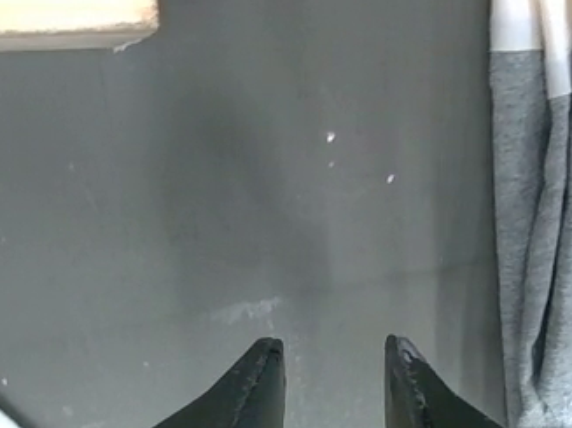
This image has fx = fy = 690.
- What is the distance between the camera and the spot at column 242, row 219 in centimetres? No need to be exact.
- ~17 cm.
- What is the distance between the camera and the spot at column 368, row 91 in centimetres? No need to be exact.
- ~18 cm.
- What is the distance between the camera and the spot at column 483, row 226 in centimetres? No need to be exact.
- ~20 cm.
- What is the distance between the camera and the spot at column 502, row 227 in centimetres? No need to be exact.
- ~20 cm.
- What is the distance between the camera and the spot at column 509, row 294 in centimetres? No need to be exact.
- ~20 cm.
- What is the distance between the camera and the spot at column 518, row 360 in centimetres? No need to be exact.
- ~20 cm.
- How far from the camera would you say the spot at column 373, row 53 is in centimetres? No need to be exact.
- ~18 cm.
